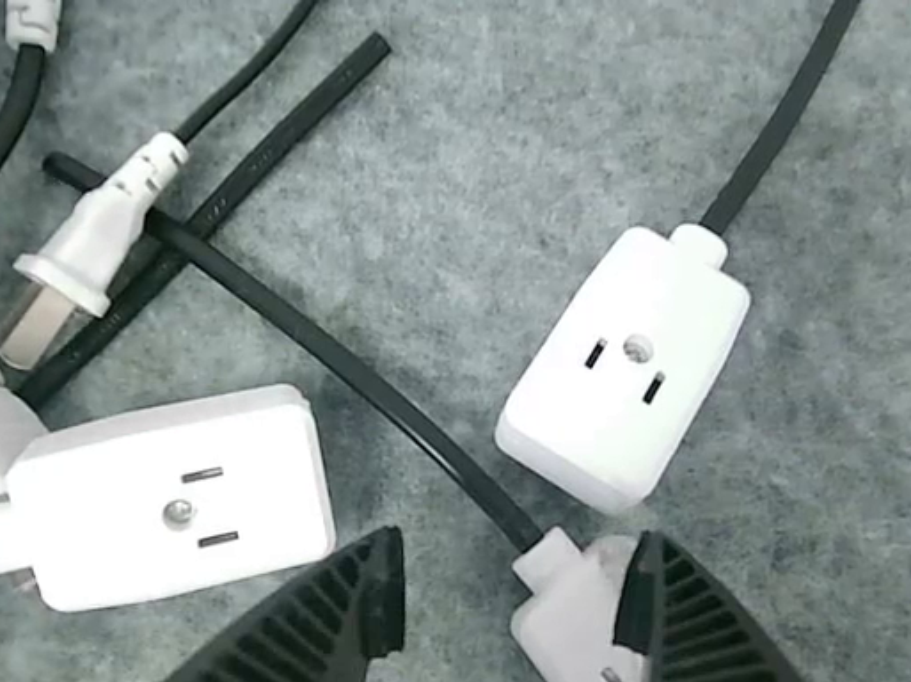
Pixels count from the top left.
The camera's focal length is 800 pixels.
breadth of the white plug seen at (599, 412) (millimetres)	30
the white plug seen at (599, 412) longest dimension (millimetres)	59
